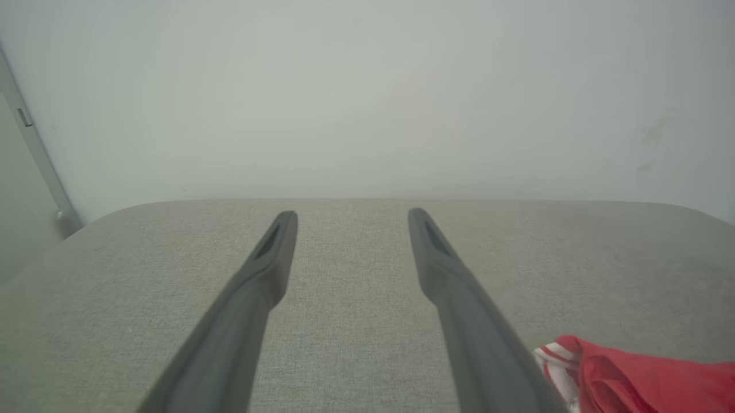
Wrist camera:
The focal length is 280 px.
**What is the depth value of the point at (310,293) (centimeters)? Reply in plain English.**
The point at (310,293) is at a depth of 26.9 cm.

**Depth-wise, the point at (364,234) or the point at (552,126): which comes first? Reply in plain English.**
The point at (364,234) and the point at (552,126) differ in depth, and the closer of them is the point at (364,234).

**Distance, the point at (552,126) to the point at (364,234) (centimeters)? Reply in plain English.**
The point at (552,126) and the point at (364,234) sit about 52.3 cm from each other.

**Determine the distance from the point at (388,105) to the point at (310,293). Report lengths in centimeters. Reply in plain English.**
Measured in 3D, the distance from the point at (388,105) to the point at (310,293) is 42.2 cm.

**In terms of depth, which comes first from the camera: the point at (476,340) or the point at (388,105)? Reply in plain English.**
Looking at the point at (476,340) and the point at (388,105), what sits nearer the lens is the point at (476,340).

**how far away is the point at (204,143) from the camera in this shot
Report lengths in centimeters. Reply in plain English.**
The distance from the camera to the point at (204,143) is 58.2 cm.

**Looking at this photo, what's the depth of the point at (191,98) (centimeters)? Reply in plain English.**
The camera is separated from the point at (191,98) by 54.1 cm.

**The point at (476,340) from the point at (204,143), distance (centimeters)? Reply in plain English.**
The 3D distance between the point at (476,340) and the point at (204,143) comes to 65.2 cm.

